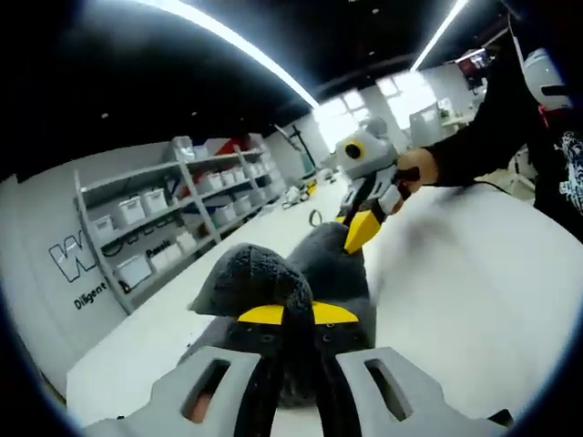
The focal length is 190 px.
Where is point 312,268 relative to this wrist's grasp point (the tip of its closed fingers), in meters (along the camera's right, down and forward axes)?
(0.020, -0.002, 0.058)

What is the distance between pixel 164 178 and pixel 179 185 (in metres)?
0.41

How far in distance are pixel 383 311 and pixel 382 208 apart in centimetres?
11.4

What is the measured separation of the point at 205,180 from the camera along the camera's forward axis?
8.984 feet

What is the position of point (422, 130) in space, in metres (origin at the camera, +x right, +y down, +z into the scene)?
(0.820, -0.566, 0.956)

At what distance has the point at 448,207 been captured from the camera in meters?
0.29

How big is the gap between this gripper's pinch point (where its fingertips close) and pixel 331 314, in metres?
0.04

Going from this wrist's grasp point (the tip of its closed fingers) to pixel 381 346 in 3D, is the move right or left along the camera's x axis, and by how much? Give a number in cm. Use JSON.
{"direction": "right", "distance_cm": 8.1}

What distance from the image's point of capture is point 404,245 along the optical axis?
26.6 centimetres

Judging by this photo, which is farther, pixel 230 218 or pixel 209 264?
pixel 230 218

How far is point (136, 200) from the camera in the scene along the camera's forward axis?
149.7 centimetres

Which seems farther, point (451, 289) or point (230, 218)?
point (230, 218)

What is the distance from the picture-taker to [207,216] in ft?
7.81

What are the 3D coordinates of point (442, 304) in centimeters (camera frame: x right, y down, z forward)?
(14.5, 8.5, 13.5)

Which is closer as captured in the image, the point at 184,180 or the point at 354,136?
the point at 354,136

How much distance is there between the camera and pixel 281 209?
1.27 metres

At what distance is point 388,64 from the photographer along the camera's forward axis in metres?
3.63

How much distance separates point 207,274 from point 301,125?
19.848ft

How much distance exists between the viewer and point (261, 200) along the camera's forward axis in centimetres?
380.5

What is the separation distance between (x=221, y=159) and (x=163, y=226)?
5.166ft

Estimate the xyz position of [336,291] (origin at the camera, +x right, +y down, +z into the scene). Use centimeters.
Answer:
(4.1, 7.2, 17.7)

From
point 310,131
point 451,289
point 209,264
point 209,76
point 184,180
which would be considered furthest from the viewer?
point 310,131

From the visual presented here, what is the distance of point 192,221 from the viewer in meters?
2.85

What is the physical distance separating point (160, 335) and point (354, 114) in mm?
6253

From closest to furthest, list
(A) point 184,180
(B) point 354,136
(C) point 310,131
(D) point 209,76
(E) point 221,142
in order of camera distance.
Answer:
(B) point 354,136 → (D) point 209,76 → (A) point 184,180 → (E) point 221,142 → (C) point 310,131

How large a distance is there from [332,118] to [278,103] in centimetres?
190.5

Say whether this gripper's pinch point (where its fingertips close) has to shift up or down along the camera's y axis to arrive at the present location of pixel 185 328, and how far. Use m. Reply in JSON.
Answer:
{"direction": "down", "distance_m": 0.177}
